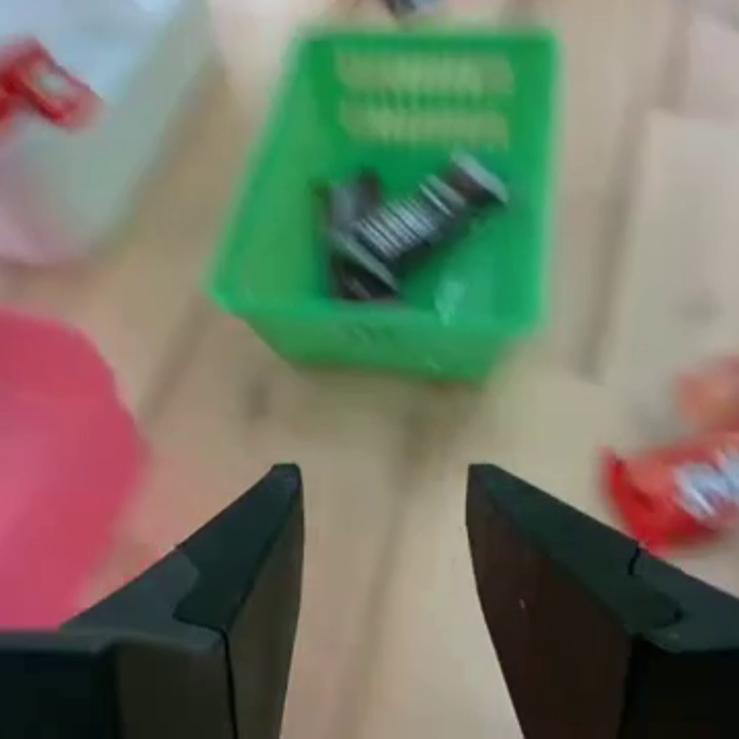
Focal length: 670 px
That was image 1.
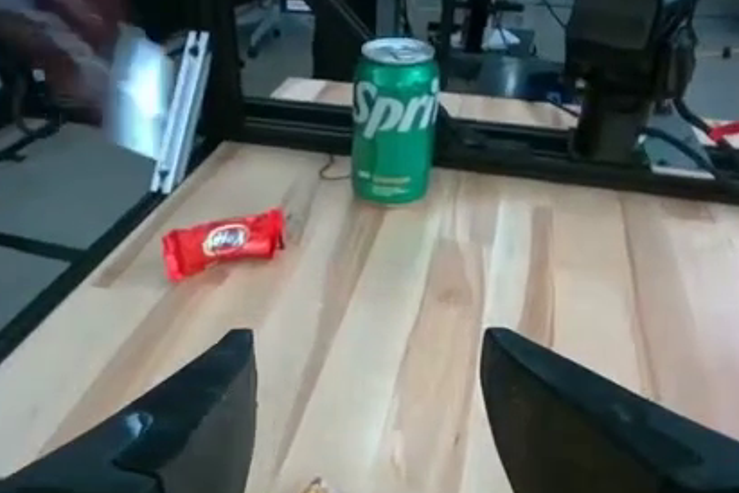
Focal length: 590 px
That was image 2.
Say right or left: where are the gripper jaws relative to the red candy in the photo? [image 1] left
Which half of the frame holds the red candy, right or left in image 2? left
